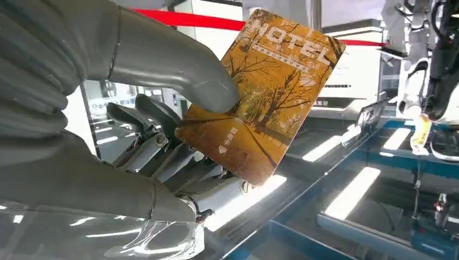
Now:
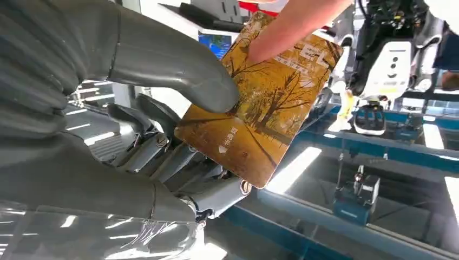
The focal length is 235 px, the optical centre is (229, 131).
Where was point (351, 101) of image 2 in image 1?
[427, 125]
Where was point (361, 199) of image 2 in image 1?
[447, 232]
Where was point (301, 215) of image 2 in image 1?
[371, 246]
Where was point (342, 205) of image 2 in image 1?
[422, 237]
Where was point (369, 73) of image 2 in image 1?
[450, 97]
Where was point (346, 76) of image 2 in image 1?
[421, 99]
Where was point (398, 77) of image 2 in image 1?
out of view
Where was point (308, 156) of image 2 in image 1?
[366, 177]
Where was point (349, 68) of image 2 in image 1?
[425, 92]
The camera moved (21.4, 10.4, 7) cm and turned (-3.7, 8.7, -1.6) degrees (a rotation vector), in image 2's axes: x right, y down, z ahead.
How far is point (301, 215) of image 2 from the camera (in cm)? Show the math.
In image 1: (371, 246)
Lens distortion: small
Corrected for the turn = (371, 246) rotated by (3.7, -8.7, 1.6) degrees = (320, 223)
Disparity in x = 320 - 301 = 19 px
Pixels from centre = 320 - 229 = 91 px
Depth = (focal length * move right - pixels from centre * move ahead) / disparity = (235 * 21.4 - 91 * 7) / 19 = (5029 - 637) / 19 = 4392 / 19 = 231.2 cm
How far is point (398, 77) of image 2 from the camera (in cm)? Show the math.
In image 1: out of view, so can't triangulate
Depth by eye ~ 148.4 cm
